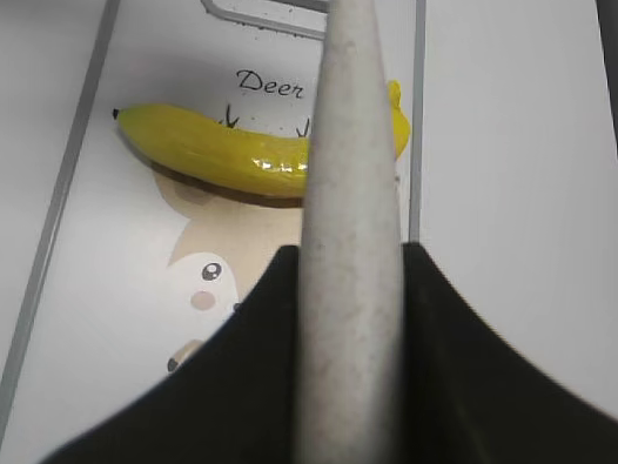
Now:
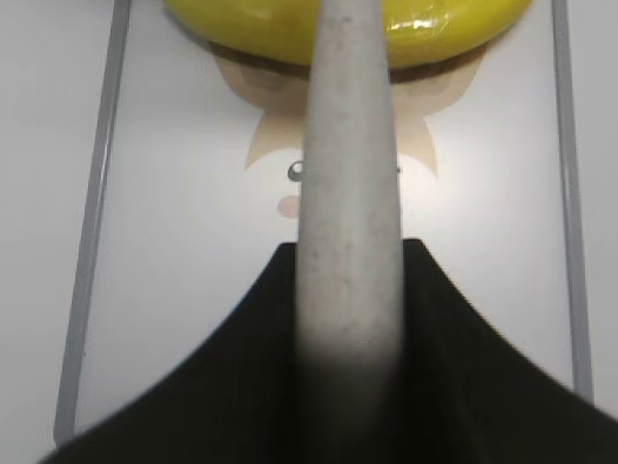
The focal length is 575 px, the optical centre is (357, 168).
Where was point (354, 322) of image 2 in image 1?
moved
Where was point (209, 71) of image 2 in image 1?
[148, 183]
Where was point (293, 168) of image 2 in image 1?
[207, 268]
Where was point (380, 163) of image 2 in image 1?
moved
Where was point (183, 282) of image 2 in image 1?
[106, 358]
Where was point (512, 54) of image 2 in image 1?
hidden
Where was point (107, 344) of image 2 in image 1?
[32, 408]
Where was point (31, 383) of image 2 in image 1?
out of view
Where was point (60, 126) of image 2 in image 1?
[11, 217]
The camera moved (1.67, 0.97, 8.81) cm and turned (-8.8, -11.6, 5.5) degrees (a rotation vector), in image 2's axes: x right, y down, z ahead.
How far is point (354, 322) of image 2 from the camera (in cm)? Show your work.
Match in image 1: it moved, so can't triangulate
Depth by eye ≈ 8.7 cm
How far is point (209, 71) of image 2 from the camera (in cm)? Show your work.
Match in image 1: (148, 183)
Lens distortion: small
Without the rotation = (148, 183) rotated by (8.8, 11.6, -5.5) degrees = (270, 109)
Shift in x = 270 − 209 = 61 px
Pixels from centre = 270 − 357 = -87 px
Depth = (focal length × move right − pixels from centre × move ahead) ÷ shift = (575 × 1.67 − (-87) × 8.81) ÷ 61 = (960.25 − (-766.47)) ÷ 61 = 1726.72 ÷ 61 = 28.3 cm
